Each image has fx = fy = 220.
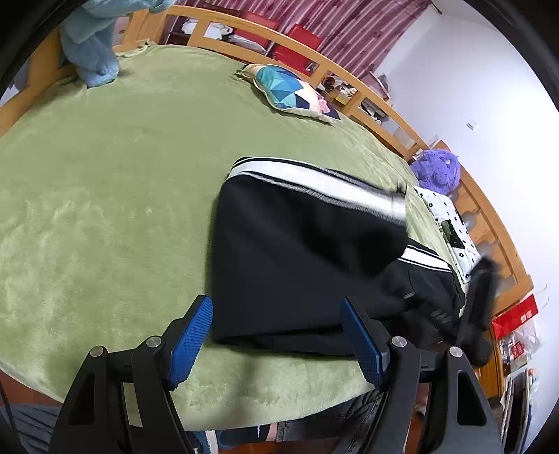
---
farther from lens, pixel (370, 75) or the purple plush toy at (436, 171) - pixel (370, 75)
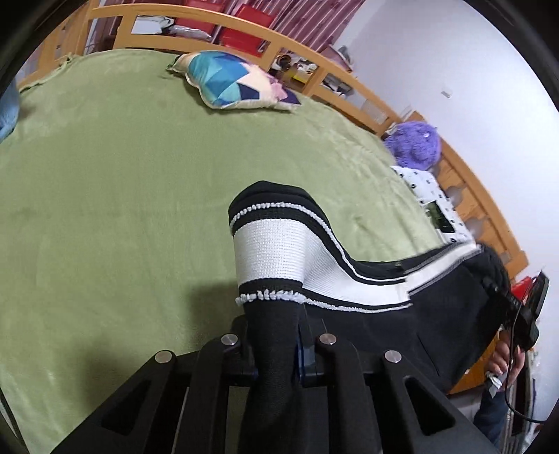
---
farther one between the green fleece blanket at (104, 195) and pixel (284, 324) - the green fleece blanket at (104, 195)
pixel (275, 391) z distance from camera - 6.9 cm
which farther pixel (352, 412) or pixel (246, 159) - pixel (246, 159)
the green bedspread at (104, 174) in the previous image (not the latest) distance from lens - 19.7 cm
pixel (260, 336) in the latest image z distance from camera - 8.2 cm
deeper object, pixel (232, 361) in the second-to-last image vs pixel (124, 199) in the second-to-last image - pixel (124, 199) in the second-to-last image
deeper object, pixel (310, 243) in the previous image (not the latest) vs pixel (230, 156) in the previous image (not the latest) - pixel (230, 156) in the previous image (not the latest)
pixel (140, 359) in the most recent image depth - 13.1 cm
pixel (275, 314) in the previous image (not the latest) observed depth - 18.6 cm
